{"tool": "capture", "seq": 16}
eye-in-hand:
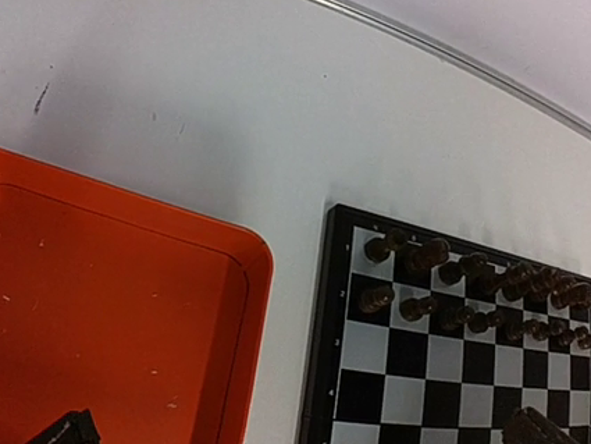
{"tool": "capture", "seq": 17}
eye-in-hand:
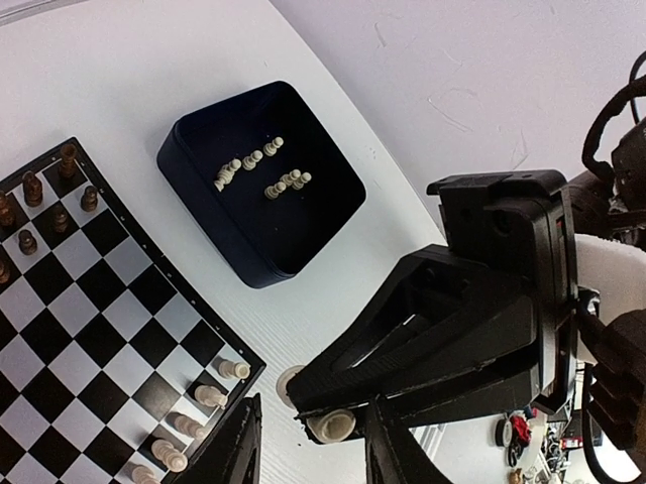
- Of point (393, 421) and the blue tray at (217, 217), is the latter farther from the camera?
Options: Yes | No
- Yes
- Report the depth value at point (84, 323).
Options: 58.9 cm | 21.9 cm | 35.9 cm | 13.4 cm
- 21.9 cm
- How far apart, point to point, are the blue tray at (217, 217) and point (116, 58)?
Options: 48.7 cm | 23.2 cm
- 23.2 cm
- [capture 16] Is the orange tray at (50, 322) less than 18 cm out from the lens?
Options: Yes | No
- No
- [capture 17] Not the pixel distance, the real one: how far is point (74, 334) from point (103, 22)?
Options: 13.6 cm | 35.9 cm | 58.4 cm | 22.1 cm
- 35.9 cm
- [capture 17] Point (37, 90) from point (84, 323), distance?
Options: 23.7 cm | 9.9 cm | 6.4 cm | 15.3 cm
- 23.7 cm
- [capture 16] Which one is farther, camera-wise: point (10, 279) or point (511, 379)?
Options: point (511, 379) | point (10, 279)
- point (511, 379)
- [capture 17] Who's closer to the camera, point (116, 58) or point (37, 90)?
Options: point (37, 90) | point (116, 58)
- point (37, 90)
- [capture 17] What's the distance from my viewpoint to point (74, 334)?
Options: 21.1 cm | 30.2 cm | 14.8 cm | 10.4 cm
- 21.1 cm
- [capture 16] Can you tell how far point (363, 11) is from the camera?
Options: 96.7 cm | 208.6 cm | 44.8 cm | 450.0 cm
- 44.8 cm
